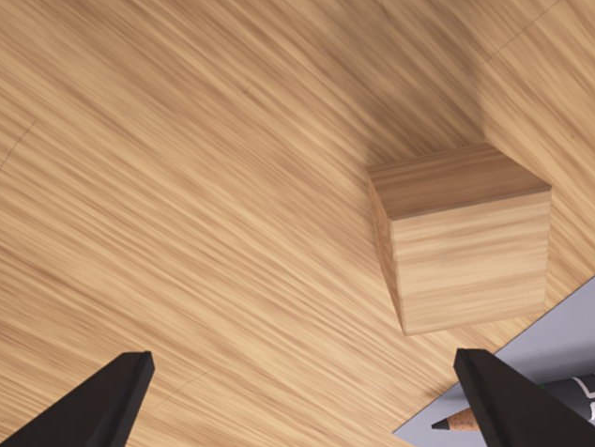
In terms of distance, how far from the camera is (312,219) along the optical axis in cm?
16.7

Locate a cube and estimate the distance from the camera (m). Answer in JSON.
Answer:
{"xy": [461, 238], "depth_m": 0.120}

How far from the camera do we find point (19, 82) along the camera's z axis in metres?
0.142

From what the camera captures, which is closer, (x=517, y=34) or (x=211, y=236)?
(x=517, y=34)

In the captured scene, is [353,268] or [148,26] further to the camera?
[353,268]

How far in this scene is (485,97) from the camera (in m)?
0.146

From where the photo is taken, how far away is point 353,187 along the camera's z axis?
16.1 cm

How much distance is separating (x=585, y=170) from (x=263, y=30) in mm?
130

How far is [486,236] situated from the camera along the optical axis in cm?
12.0

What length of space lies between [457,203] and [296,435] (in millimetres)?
169

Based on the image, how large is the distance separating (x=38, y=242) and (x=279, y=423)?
147 millimetres

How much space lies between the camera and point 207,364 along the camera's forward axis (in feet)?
0.664

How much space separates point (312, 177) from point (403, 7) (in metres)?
0.064

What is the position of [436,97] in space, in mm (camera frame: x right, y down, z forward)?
(49, -44, 146)

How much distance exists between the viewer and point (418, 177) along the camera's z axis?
0.138 meters

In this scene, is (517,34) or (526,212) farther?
(517,34)

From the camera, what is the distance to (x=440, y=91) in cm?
14.5

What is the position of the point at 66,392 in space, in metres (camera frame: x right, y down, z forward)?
(-0.117, 0.085, 0.210)
